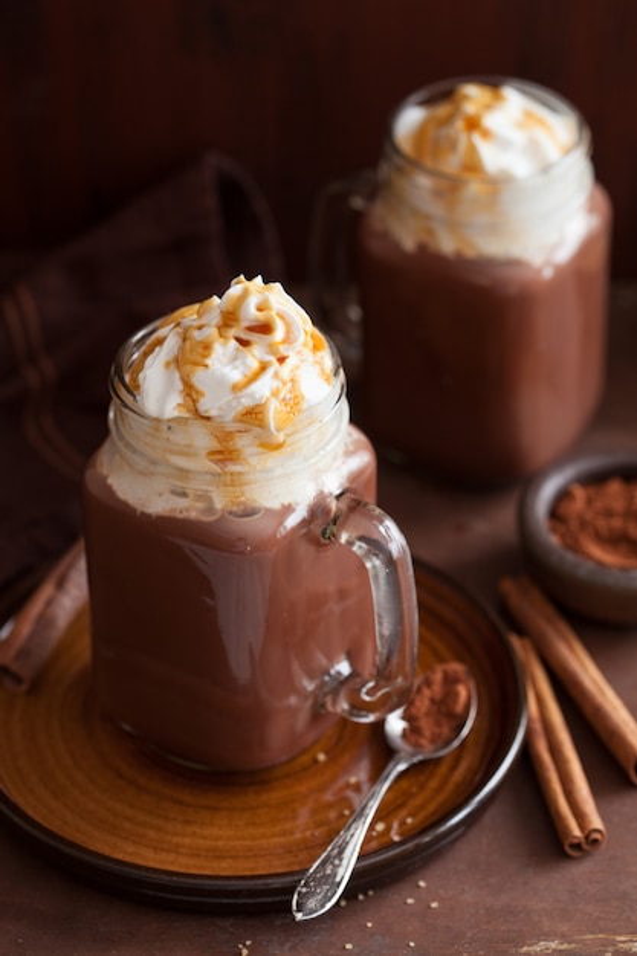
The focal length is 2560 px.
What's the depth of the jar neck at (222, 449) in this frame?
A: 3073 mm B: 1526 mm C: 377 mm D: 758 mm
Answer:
D
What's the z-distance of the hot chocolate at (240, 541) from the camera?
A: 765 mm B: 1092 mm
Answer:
A
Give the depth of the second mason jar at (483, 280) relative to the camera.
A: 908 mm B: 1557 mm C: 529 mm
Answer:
A
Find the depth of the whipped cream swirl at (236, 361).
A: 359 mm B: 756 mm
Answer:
B
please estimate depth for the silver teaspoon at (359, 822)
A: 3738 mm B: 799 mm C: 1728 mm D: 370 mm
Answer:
B
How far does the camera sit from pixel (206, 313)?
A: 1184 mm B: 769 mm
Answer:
B
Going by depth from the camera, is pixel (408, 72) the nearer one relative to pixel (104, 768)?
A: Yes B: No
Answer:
B
